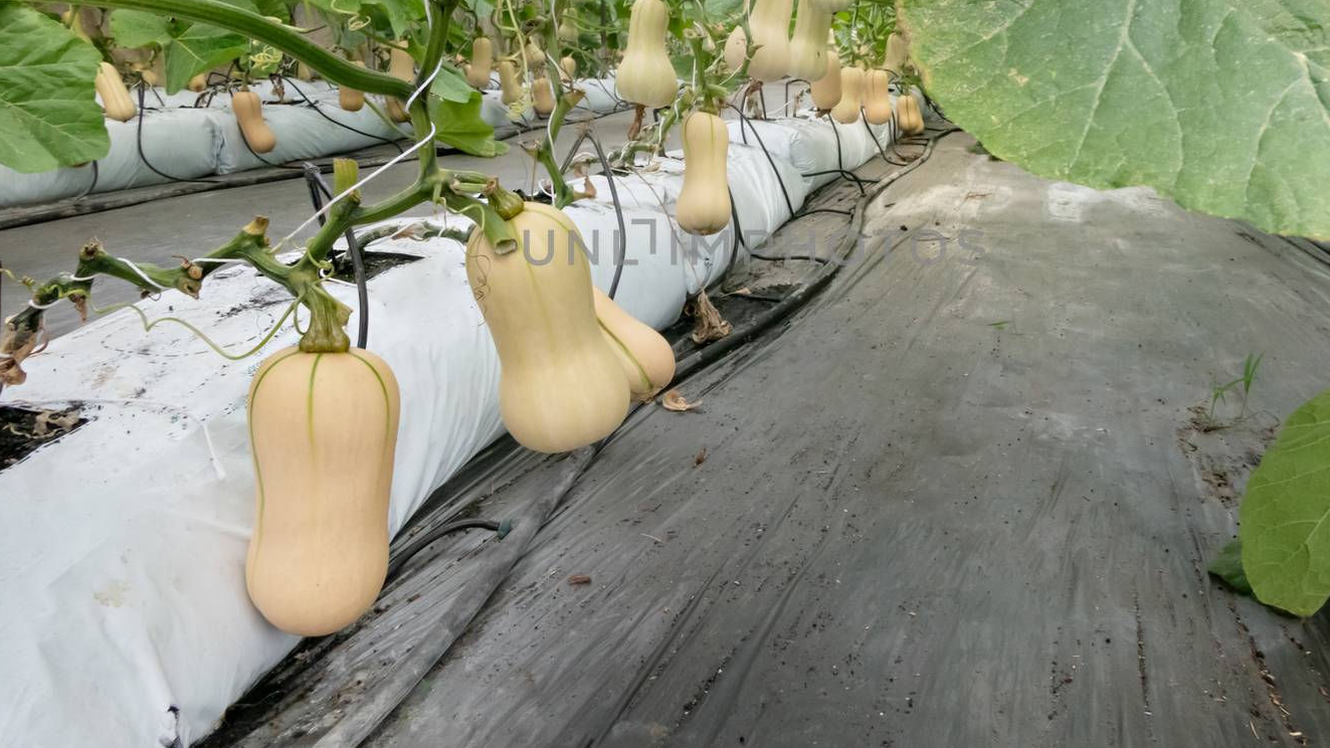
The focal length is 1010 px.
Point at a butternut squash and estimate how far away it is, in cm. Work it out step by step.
Pixel: (321, 486)
Edge pixels: (311, 636), (330, 353)
Size in pixels = √((330 − 311)² + (636 − 353)²) = 284 px
True size ≈ 18.8 cm
Distance = focal length × true size ÷ size in pixels = 1010 × 18.8 ÷ 284 = 66.9 cm
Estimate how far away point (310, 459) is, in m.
0.652
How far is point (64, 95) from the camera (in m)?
0.663
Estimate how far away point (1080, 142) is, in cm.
43.1
